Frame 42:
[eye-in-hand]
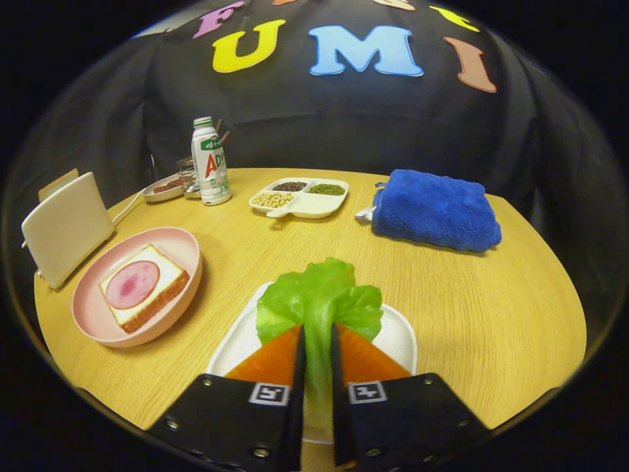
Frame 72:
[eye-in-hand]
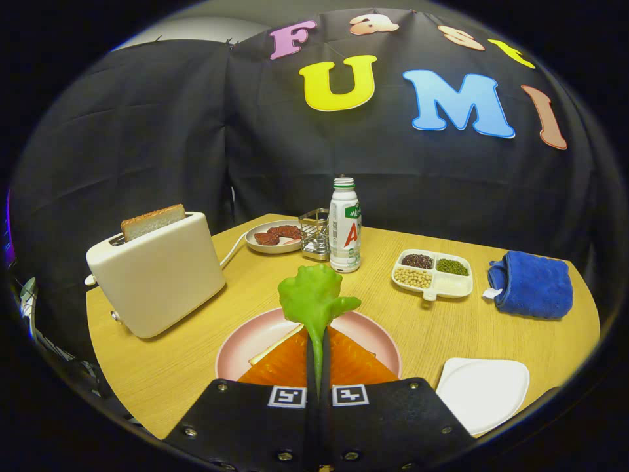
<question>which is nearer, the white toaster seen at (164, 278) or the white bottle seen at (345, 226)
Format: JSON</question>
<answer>{"value": "white toaster"}</answer>
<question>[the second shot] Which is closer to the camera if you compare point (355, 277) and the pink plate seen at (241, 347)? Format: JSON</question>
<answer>{"value": "pink plate seen at (241, 347)"}</answer>
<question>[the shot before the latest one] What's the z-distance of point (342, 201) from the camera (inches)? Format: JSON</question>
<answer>{"value_in": 12.9}</answer>
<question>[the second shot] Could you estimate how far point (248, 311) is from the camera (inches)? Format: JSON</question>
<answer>{"value_in": 12.5}</answer>
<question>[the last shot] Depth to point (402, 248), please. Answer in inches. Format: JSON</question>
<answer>{"value_in": 18.8}</answer>
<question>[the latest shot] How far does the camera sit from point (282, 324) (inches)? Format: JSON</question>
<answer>{"value_in": 10.7}</answer>
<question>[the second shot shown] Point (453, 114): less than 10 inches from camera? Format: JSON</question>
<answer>{"value": false}</answer>
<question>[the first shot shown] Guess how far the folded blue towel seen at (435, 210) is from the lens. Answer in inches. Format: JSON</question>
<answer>{"value_in": 9.2}</answer>
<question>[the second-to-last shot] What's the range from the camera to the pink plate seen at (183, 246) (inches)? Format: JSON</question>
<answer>{"value_in": 9.7}</answer>
